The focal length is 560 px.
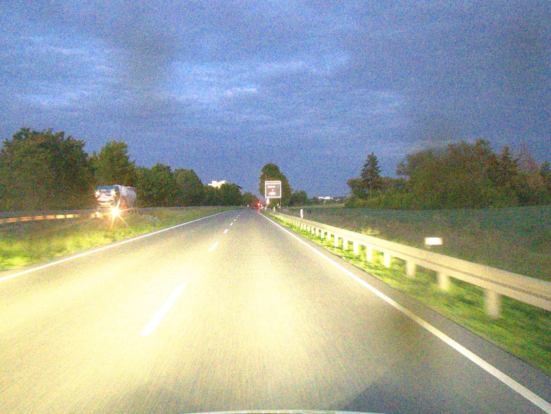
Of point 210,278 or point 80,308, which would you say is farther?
point 210,278

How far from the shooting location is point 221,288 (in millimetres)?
10319

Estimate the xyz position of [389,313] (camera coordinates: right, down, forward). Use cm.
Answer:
(164, 146, 805)

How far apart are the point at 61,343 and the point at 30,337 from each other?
1.79ft

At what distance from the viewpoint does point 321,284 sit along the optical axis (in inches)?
435

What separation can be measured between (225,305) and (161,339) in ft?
7.64

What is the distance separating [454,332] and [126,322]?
417 centimetres

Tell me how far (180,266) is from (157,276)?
1972mm

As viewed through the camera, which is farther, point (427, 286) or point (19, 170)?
point (19, 170)

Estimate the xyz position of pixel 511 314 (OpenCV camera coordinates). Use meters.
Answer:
(3.39, 1.46, 8.07)

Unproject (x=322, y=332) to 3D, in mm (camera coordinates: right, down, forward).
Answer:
(564, 1451, 6762)

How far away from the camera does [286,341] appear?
6439 mm

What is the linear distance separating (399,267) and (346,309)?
5.74 meters

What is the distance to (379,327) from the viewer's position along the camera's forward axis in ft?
23.6

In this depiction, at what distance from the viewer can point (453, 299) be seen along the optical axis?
31.0ft

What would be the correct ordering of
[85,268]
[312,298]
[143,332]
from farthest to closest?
[85,268] > [312,298] > [143,332]

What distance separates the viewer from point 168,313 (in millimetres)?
7898

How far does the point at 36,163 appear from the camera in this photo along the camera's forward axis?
51.4m

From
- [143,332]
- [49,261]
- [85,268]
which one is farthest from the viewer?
[49,261]

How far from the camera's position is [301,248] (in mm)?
20160

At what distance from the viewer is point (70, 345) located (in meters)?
6.00

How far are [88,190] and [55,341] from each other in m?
68.1

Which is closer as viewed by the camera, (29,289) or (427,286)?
(29,289)
